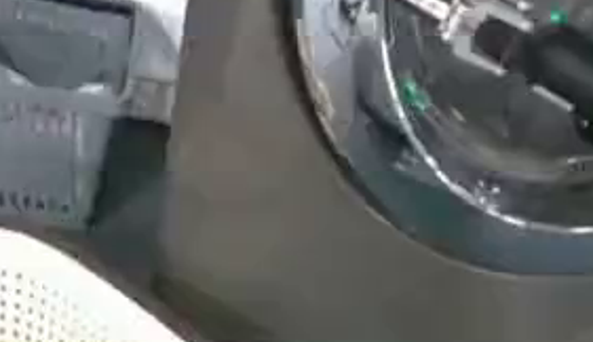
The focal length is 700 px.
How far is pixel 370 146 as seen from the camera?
1.992ft

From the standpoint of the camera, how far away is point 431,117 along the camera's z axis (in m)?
0.649

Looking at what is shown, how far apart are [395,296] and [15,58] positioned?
2.574 ft

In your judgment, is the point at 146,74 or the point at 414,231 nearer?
the point at 414,231

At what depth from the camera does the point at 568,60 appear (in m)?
0.423

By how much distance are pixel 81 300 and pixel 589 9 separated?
0.531 metres

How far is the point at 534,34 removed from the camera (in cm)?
43.3

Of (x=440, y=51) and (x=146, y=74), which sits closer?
(x=440, y=51)

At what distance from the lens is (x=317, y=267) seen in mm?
687

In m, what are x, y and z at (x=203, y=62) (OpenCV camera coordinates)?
(-0.072, -0.086, 0.607)

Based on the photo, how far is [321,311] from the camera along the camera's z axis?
709mm

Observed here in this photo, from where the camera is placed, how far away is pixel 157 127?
1.321 m

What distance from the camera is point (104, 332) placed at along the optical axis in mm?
632

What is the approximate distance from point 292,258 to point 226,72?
18.8cm

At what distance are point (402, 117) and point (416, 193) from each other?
7.6 cm

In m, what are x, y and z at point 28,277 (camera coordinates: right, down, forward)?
(-0.236, 0.098, 0.666)

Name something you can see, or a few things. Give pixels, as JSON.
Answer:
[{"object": "grey crate", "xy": [5, 70]}]

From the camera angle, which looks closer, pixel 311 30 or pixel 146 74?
pixel 311 30
